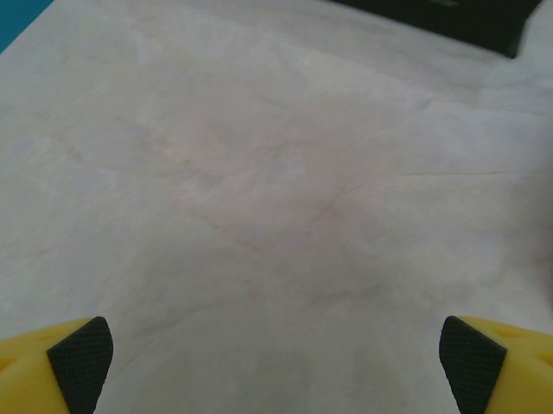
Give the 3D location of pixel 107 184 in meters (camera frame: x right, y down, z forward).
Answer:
(-0.081, -0.012, 0.167)

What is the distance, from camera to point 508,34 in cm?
19.6

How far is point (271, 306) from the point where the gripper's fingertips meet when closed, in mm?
48

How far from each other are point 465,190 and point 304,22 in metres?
0.146

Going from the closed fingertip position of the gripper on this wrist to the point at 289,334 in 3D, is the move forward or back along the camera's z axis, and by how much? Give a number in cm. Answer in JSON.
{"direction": "forward", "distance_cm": 4.3}

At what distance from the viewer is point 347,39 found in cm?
21.4

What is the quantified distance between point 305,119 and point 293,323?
107mm

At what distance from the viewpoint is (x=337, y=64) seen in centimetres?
20.4

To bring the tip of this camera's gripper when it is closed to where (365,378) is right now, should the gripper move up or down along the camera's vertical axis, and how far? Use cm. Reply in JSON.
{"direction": "down", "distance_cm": 3.0}

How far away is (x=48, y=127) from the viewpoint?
18.3 centimetres

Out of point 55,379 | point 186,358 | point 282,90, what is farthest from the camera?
point 282,90

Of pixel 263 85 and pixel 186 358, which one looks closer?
pixel 186 358

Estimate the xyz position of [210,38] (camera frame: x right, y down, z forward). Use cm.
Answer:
(-3.9, -10.9, 21.5)

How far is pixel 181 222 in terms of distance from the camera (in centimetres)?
15.8

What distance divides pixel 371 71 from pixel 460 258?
0.119m

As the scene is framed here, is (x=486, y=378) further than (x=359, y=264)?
No

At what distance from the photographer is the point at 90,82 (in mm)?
198

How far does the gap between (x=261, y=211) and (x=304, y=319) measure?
0.171 feet

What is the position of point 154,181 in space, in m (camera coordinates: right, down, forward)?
(-0.058, -0.013, 0.168)

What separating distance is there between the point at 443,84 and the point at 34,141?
230 millimetres

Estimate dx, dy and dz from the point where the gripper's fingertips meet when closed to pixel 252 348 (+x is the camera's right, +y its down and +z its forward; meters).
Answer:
(-0.008, 0.020, 0.040)

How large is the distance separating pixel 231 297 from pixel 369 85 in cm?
14.2

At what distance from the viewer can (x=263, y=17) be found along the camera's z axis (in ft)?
0.736

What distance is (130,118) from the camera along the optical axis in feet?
0.608

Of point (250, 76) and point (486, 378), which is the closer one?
point (486, 378)

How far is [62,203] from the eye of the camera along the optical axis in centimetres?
16.2

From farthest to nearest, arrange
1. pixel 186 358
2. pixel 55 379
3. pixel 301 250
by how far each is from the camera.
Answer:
pixel 301 250
pixel 186 358
pixel 55 379
